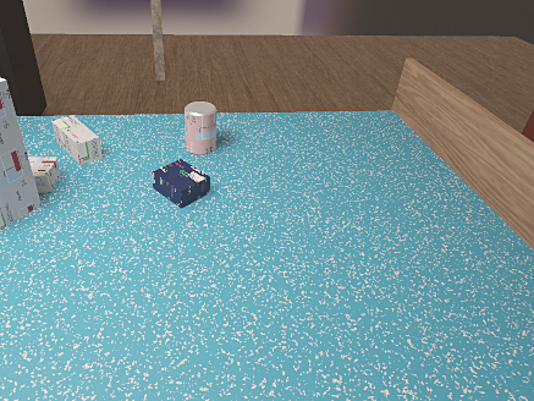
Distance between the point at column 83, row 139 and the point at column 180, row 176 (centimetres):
25 centimeters
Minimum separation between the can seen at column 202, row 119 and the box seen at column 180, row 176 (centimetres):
9 centimeters
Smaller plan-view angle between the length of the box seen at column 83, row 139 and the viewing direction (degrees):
49 degrees
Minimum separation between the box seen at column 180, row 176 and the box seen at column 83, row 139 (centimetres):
18 centimeters
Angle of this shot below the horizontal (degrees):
37 degrees
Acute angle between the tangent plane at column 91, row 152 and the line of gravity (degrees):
0 degrees
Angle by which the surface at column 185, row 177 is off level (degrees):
0 degrees
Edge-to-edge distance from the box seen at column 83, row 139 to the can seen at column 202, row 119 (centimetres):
20 centimeters
